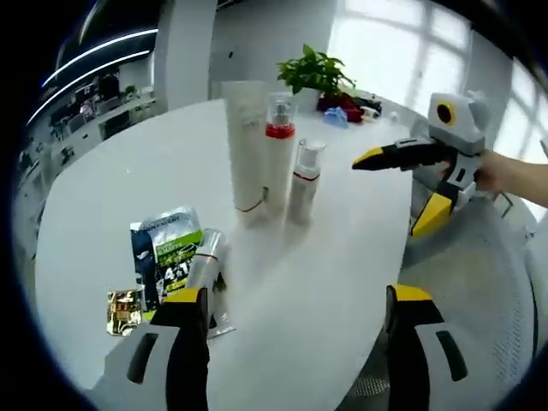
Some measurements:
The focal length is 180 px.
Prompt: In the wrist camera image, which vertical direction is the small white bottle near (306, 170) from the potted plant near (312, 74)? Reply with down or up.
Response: down

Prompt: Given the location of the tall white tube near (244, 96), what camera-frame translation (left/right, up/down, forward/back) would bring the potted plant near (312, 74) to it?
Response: 14.3 centimeters left / 53.0 centimeters down / 53.0 centimeters back

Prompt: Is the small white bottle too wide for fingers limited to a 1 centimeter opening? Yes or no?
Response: yes

